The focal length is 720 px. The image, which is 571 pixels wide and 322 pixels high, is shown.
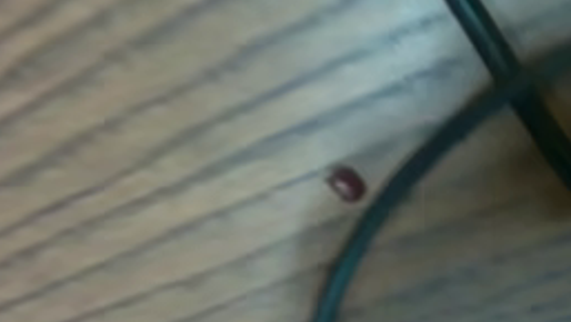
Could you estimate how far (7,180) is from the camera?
6.51 inches

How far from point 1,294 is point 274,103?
7.9 cm

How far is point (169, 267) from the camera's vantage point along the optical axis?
0.155 meters

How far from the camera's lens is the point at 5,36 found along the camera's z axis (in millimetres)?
160

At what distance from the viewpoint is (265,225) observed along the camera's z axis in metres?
0.146

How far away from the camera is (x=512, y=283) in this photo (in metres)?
0.130

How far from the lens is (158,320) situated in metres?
0.158

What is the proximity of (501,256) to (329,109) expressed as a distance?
42 mm

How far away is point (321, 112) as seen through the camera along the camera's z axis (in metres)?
0.138

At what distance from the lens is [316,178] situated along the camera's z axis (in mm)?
141

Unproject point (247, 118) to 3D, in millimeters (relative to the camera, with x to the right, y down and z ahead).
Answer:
(-7, -8, 144)

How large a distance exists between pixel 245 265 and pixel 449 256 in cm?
4.2

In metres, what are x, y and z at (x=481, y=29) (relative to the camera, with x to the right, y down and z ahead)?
(0.035, -0.023, 0.124)

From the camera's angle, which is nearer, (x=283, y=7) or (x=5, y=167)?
(x=283, y=7)

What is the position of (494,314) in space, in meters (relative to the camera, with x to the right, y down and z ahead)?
(0.040, 0.029, 0.132)

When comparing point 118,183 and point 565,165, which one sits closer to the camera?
point 565,165

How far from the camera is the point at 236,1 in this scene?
14.1 centimetres

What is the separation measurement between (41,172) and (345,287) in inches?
2.77

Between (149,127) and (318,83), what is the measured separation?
0.037 meters

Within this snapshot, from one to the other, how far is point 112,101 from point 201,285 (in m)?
0.042

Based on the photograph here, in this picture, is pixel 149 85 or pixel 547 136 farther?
pixel 149 85
